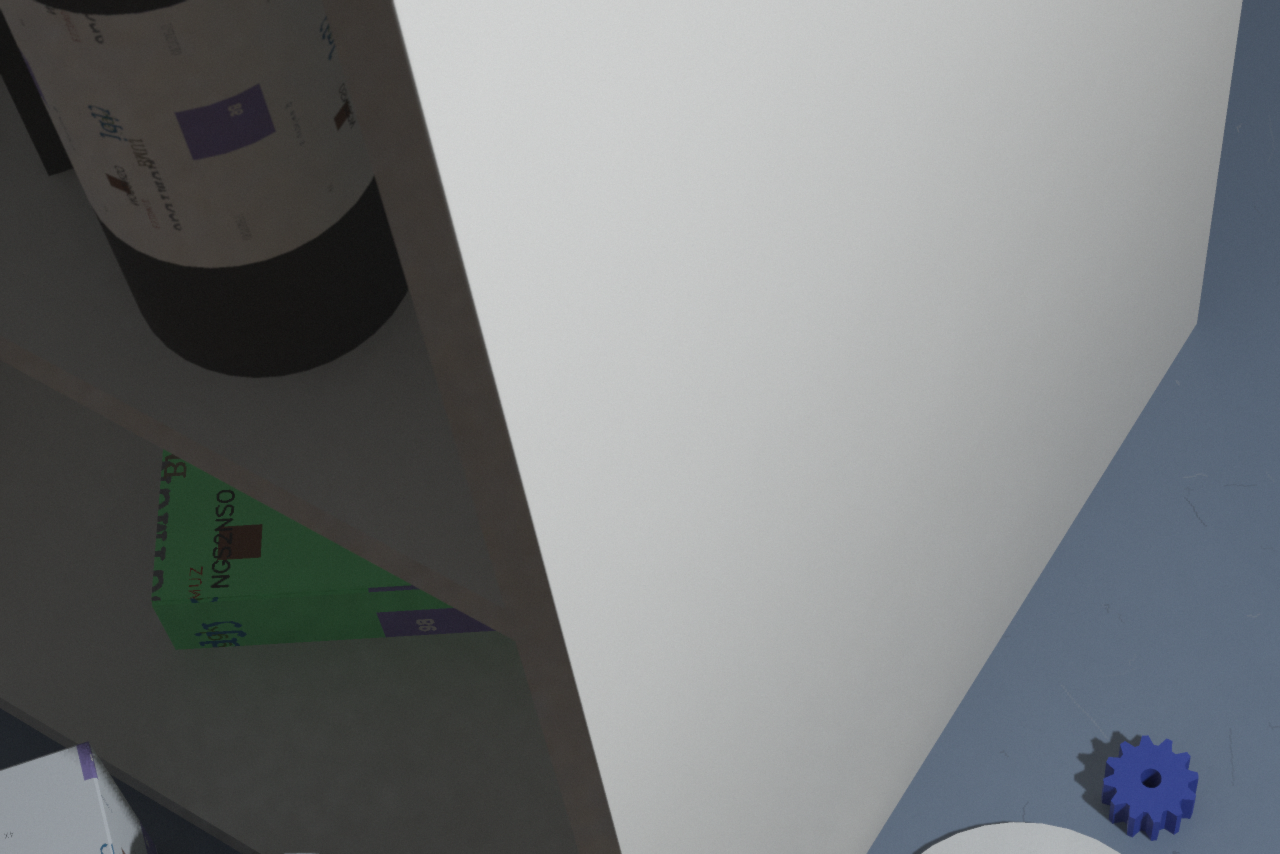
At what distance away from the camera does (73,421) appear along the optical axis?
91.5 cm

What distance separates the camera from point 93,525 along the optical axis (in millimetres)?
894

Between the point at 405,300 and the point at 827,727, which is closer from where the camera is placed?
the point at 405,300

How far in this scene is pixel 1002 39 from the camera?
59.5cm

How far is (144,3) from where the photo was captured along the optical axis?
46.0 cm

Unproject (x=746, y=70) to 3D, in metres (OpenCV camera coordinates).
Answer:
(0.018, -0.061, 0.477)

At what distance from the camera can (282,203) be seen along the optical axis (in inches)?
20.28

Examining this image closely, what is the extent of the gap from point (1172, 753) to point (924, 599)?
0.377 ft

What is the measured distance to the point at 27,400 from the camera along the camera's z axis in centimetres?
92.1

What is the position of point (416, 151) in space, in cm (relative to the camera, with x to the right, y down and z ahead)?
(-3.1, -3.9, 39.3)

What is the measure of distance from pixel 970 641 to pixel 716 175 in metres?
0.364

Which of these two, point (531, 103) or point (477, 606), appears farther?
point (477, 606)

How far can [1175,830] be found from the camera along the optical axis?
0.819m

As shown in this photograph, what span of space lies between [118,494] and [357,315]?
364mm

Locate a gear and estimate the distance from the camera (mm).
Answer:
[1149,787], 830 mm

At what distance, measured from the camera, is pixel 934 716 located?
827 millimetres

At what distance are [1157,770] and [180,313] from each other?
0.383 m

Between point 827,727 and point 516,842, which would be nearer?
point 827,727
